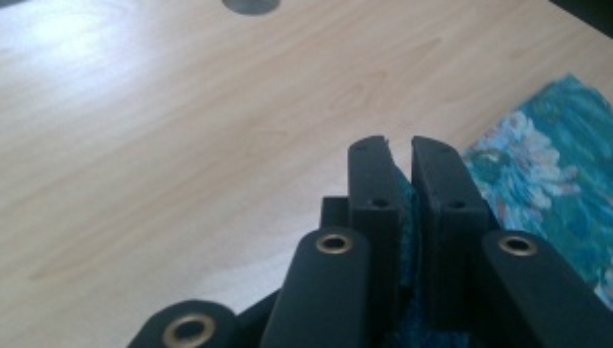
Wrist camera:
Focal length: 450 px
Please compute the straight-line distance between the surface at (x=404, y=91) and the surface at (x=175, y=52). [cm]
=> The surface at (x=404, y=91) and the surface at (x=175, y=52) sit about 17 cm from each other.
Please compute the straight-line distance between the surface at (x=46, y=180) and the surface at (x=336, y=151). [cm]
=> The surface at (x=46, y=180) and the surface at (x=336, y=151) sit about 17 cm from each other.
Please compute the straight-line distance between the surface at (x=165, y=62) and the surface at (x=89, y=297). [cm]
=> The surface at (x=165, y=62) and the surface at (x=89, y=297) sit about 17 cm from each other.
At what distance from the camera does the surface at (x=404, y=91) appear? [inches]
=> From where the picture was taken, the surface at (x=404, y=91) is about 13 in away.
